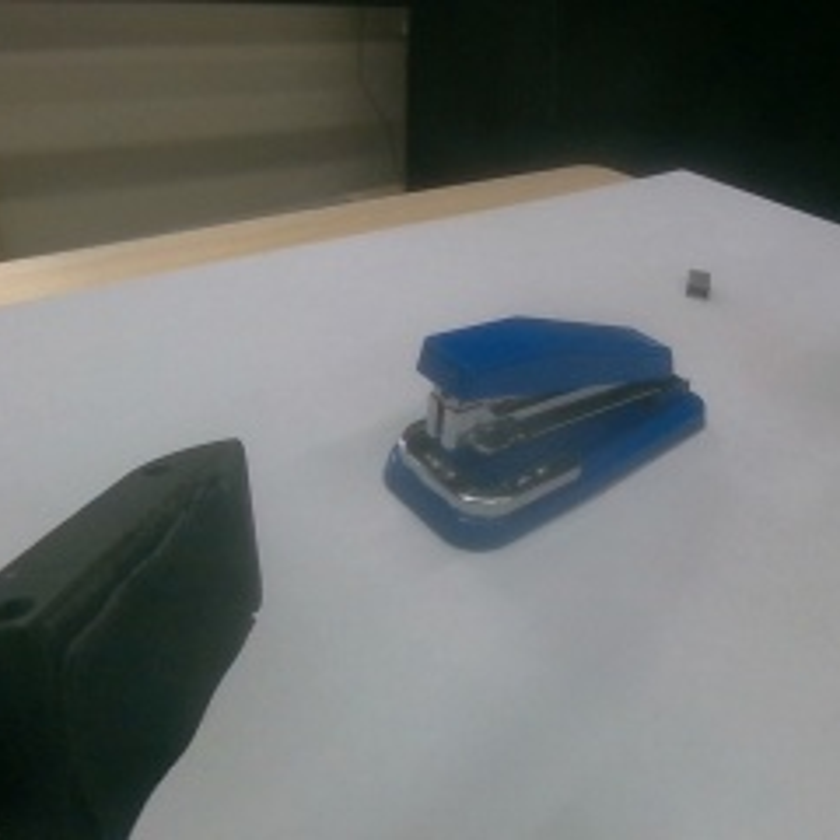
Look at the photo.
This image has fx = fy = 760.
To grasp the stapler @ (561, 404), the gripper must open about 70 millimeters.
